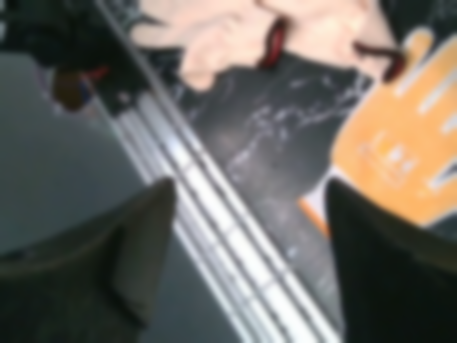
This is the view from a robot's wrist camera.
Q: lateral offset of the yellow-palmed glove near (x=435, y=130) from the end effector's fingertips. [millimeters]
Roughly 165 mm to the right.

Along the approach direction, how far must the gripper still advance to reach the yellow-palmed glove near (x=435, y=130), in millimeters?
150 mm.

